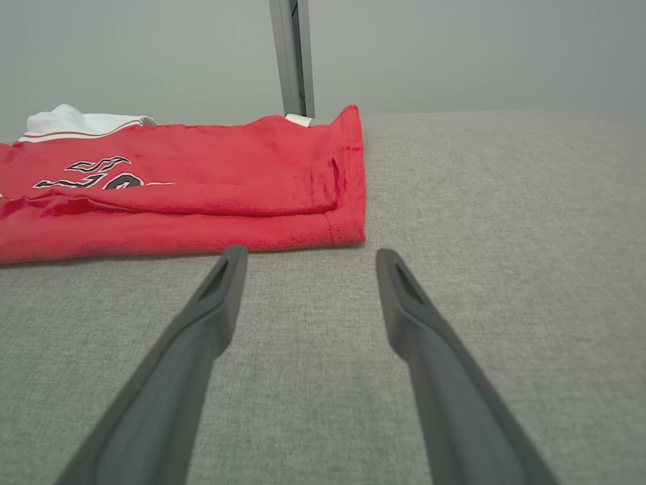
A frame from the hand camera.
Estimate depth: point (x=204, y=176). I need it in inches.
Depth: 10.6 in.
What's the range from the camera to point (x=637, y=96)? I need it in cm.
I'd say 59.0 cm.
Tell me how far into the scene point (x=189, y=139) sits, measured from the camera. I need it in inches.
Its depth is about 13.3 in.
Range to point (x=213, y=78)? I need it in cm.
The camera is 64.2 cm from point (x=213, y=78).
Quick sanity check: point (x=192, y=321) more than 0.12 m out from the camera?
No
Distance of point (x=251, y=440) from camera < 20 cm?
Yes
